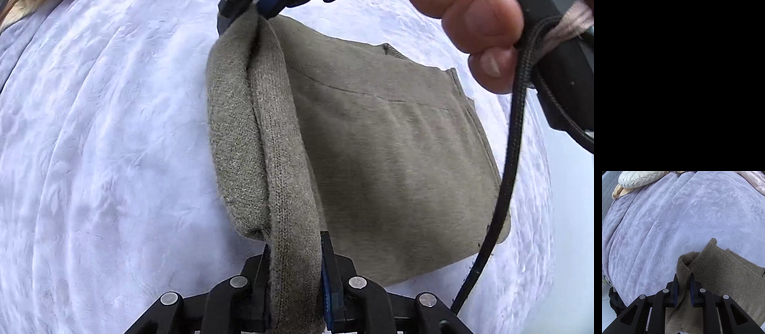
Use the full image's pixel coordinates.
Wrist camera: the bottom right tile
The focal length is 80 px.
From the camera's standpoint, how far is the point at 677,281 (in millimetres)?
103

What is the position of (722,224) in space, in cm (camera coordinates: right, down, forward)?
(9.9, -7.2, 17.0)

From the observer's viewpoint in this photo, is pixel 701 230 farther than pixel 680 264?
Yes

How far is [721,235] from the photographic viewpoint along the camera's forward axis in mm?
170

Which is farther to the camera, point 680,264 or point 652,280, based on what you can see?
point 652,280

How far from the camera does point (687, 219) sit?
20.3cm

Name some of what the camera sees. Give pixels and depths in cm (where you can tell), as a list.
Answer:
- cream pillow [639,178]
- garment [725,276]: 15.1 cm
- lavender blanket [672,218]: 21.4 cm
- tan cloth [618,192]

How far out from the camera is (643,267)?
24.0cm

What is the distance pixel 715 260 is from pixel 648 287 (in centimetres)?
22.7

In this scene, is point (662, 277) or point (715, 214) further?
point (662, 277)

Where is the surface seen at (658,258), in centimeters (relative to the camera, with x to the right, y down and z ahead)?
(-7.4, 1.6, 22.1)

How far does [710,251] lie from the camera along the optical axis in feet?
0.502

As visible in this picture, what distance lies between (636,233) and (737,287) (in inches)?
15.54

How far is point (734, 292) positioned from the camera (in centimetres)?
13.7

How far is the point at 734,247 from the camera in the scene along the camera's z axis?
0.157m

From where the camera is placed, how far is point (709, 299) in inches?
2.40

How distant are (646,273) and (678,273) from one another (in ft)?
0.583

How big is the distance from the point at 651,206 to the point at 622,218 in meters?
0.294
